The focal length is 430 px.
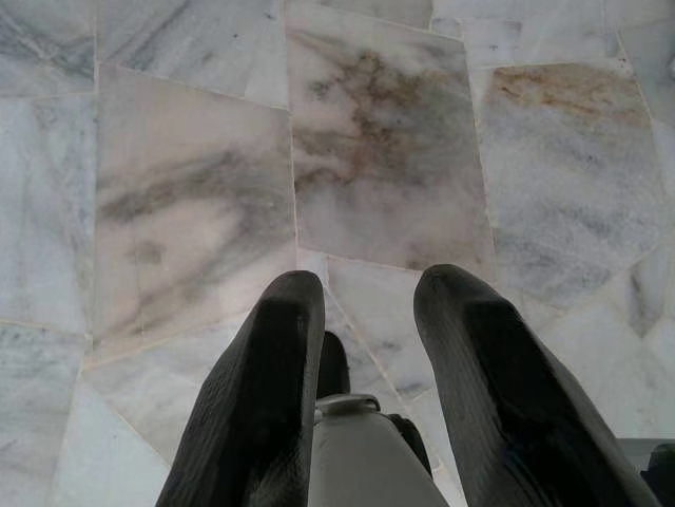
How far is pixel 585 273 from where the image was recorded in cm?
71.8

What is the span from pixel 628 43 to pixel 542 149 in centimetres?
29.2

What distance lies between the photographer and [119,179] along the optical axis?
685 mm

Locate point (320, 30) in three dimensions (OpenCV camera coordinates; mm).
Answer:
(-40, -396, 750)

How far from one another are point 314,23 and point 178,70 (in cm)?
25.0

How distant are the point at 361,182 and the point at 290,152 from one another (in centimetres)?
12.7

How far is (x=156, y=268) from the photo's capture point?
0.666 meters

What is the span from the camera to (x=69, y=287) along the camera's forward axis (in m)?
0.656

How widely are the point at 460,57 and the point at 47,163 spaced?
0.722 metres

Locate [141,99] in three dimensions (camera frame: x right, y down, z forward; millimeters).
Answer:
(-335, -258, 708)

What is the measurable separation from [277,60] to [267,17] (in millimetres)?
86

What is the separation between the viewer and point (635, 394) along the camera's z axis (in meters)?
0.697

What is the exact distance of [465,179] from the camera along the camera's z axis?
0.726m

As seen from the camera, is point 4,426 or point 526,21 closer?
point 4,426

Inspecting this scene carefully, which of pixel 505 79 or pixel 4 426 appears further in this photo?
pixel 505 79

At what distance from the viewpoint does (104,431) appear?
630 mm

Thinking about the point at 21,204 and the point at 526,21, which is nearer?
the point at 21,204

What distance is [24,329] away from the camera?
64.4 cm

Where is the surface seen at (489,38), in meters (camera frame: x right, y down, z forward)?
(0.269, -0.395, 0.777)

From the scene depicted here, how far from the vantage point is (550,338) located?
698mm

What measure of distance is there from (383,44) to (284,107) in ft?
0.700
